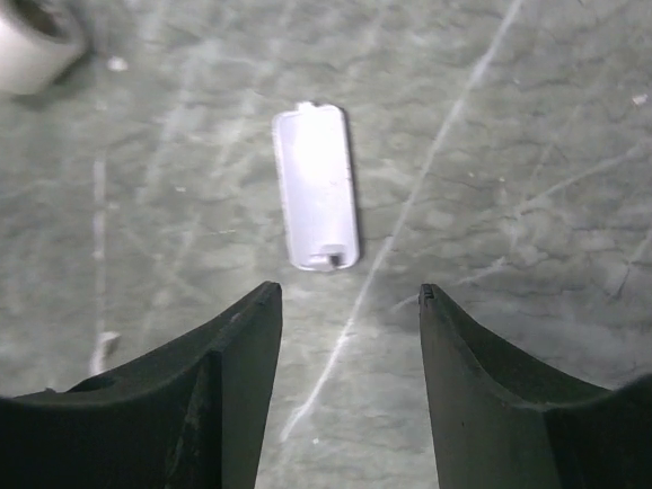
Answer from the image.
In real life, the flat white cover is about 0.065 metres long.
